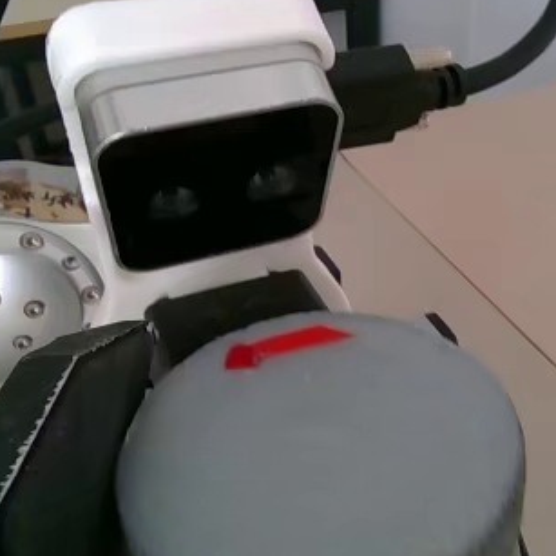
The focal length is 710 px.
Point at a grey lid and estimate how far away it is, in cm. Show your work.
Location: (319, 460)
Edge pixels: (118, 488), (522, 488)
Span in the image = 522 - 118 = 404 px
Real span ≈ 4.7 cm
Depth = focal length × real span / span in the image = 710 × 4.7 / 404 = 8.3 cm
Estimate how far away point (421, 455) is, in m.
0.083
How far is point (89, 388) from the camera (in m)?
0.074
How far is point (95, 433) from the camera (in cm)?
7.5
